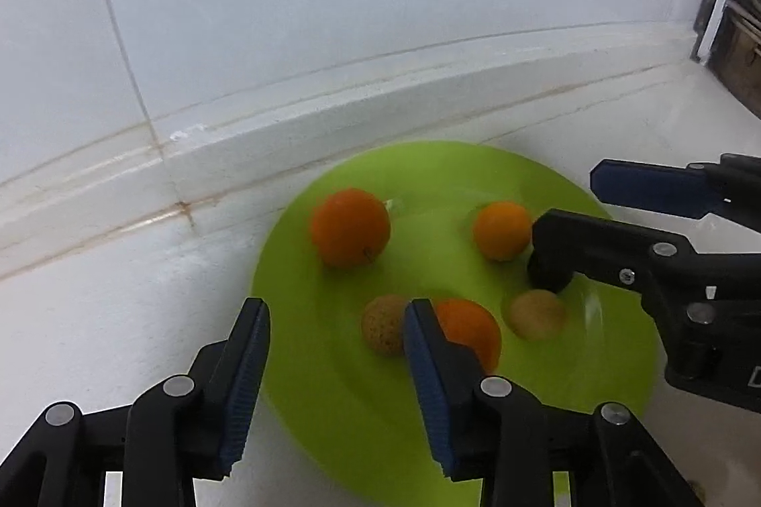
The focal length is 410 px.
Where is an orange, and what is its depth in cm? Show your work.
Pixel: (350, 223)
Opposite edges: (310, 237), (388, 218)
Span in pixels = sqrt((388 - 310)**2 + (237 - 218)**2) = 80 px
Actual span ~ 4.0 cm
Distance from the camera = focal length * actual span / span in pixels = 410 * 4.0 / 80 = 20.5 cm
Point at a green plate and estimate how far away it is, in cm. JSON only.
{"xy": [347, 402], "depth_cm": 16.6}
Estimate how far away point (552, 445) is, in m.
0.064
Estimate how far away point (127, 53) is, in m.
0.190
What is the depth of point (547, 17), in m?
0.294
